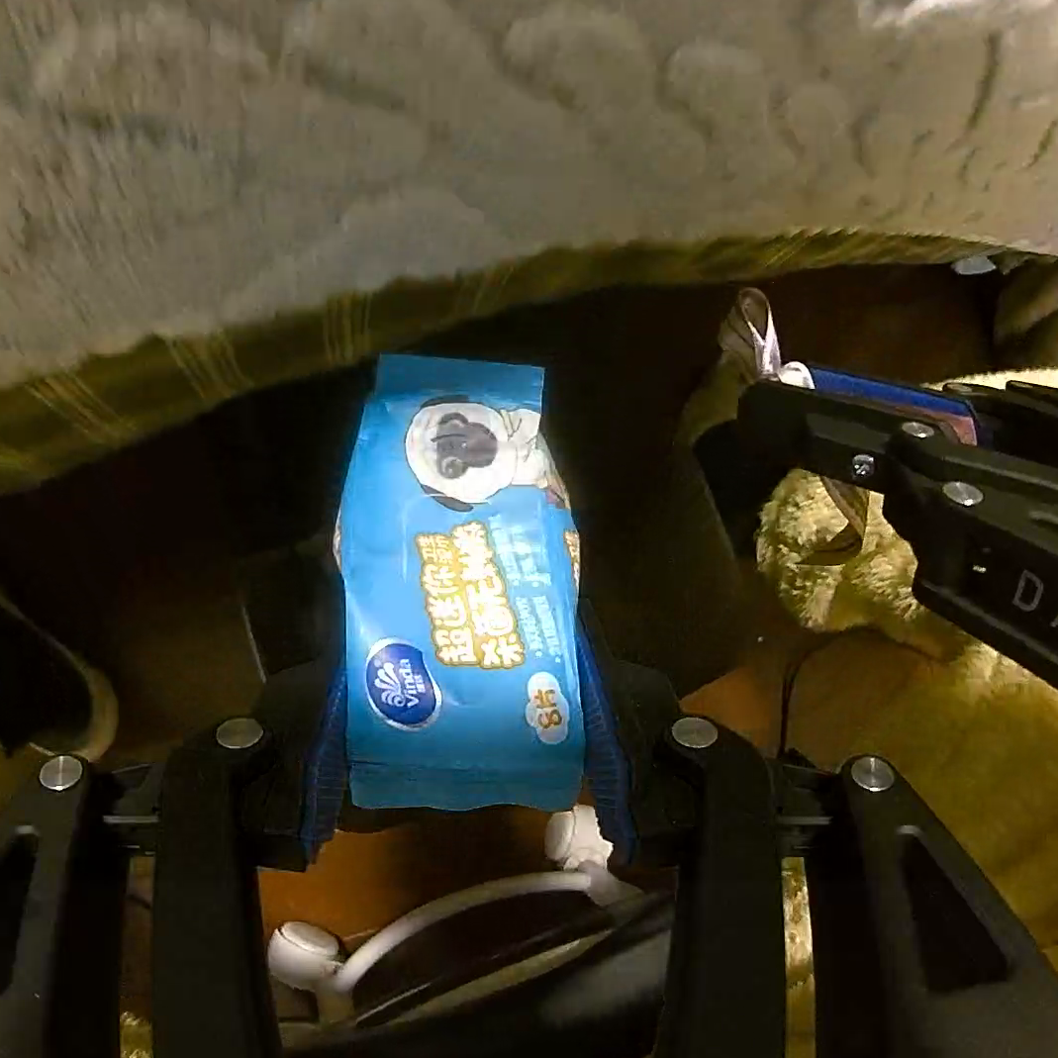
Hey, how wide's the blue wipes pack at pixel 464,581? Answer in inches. 1.6 in.
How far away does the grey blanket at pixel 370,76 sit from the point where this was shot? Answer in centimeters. 7.3 cm.
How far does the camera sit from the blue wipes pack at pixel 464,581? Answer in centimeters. 10.5 cm.
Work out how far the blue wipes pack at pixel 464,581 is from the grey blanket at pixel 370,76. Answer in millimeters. 83 mm.
